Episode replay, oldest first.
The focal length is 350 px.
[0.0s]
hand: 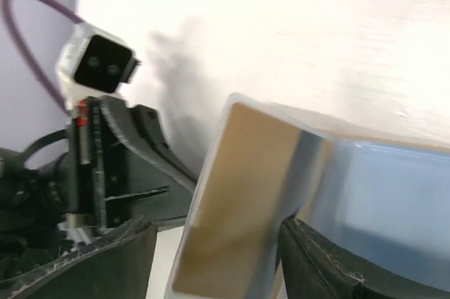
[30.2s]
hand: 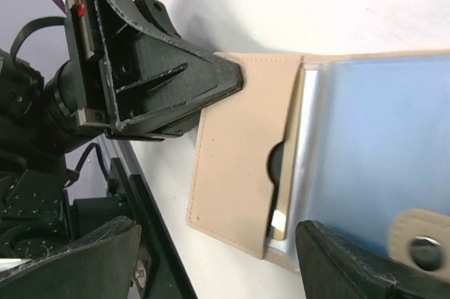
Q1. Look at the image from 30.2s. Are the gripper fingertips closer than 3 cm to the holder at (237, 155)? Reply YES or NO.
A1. NO.

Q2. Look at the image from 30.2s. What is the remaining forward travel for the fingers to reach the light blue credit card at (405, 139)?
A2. Roughly 0.7 cm.

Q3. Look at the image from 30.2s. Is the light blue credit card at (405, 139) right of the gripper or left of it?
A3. Right.

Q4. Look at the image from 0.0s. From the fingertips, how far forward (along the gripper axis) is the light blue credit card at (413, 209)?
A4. Roughly 0.6 cm.

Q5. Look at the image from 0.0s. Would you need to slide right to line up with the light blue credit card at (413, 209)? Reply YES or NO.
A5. YES.

